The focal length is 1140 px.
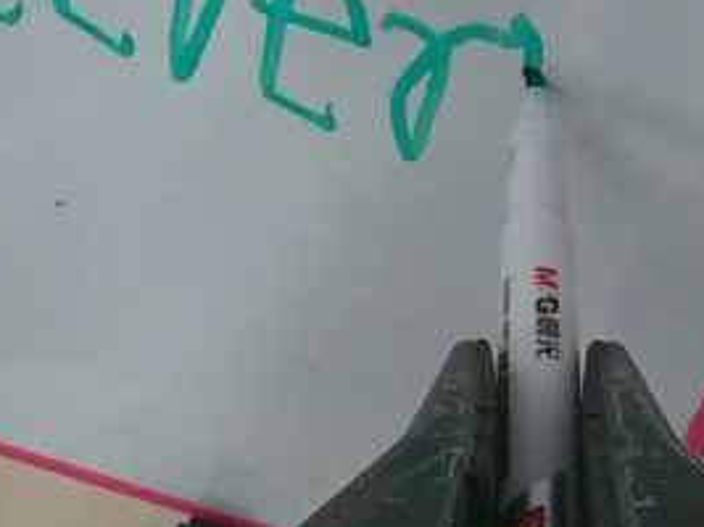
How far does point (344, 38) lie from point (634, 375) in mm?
89

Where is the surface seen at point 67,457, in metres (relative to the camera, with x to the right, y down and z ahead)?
(-0.074, 0.052, 0.331)

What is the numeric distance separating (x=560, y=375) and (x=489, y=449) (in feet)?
0.07

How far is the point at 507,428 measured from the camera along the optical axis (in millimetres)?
110

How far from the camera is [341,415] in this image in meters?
0.27

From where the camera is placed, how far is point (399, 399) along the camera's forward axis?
25.5 cm

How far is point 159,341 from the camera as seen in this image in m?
0.27

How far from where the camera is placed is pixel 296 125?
0.21 m

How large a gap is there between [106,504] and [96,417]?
62 mm

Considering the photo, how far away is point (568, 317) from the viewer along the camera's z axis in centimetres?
13.8

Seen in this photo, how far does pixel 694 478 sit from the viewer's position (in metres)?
0.09

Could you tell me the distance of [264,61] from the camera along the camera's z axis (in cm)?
19.9

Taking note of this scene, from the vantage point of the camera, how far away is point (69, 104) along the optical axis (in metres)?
0.22

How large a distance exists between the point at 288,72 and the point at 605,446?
0.11m

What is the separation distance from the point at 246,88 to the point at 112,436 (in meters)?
0.14

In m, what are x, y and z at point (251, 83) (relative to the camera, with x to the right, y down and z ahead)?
(-0.016, -0.031, 0.204)

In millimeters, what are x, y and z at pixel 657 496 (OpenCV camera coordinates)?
(24, 19, 89)
